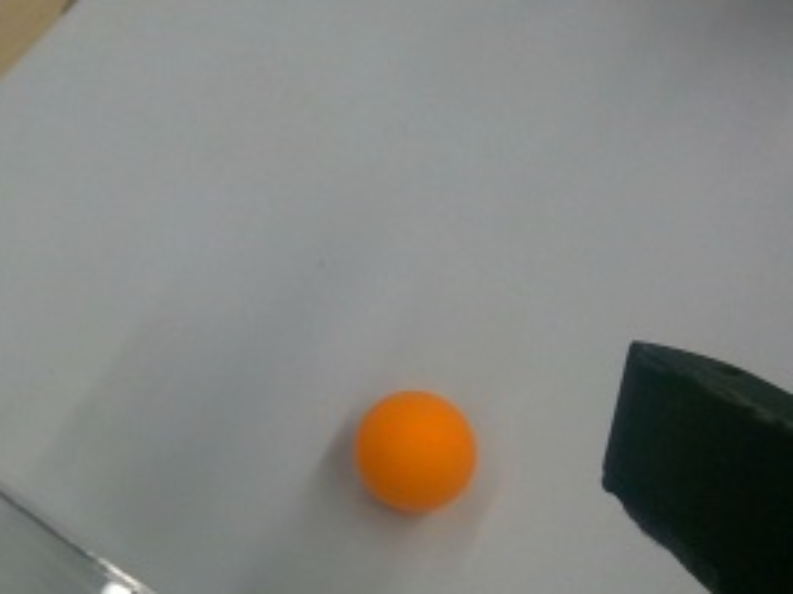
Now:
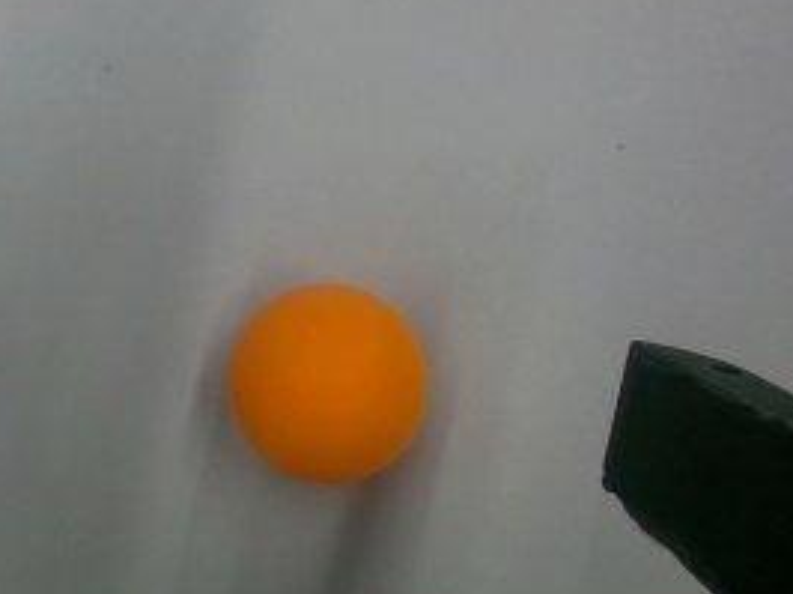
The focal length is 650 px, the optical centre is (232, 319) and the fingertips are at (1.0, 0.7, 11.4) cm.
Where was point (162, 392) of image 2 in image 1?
[302, 447]
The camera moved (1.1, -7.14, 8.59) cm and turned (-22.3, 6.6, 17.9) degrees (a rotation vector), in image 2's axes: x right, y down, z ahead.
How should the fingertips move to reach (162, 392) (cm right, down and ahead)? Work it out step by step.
In image 1: (302, 447)
Lens distortion: small
Without the rotation = (302, 447) rotated by (22.3, -6.6, -17.9) degrees = (223, 179)
Shift in y = 179 - 392 = -213 px
Pixels from centre = 179 - 319 = -140 px
Depth = (focal length · move down - pixels from centre · move ahead) / shift = (650 · (-7.14) - (-140) · 8.59) / (-213) = (-4641 - (-1202.6)) / (-213) = -3438.4 / (-213) = 16.1 cm
Right of the camera = (x - centre x) · depth / focal length = (162 - 232) · 16.1 / 650 = -1.7 cm
Down from the camera = (y - centre y) · depth / focal length = (392 - 319) · 16.1 / 650 = 1.8 cm
From the fingertips = (right, down, depth) - fingertips = (-1.7, 1.8, 16.1) - (1.0, 0.7, 11.4) = (-2.7, 1.1, 4.7) cm
Would the fingertips close on that exact spot? no
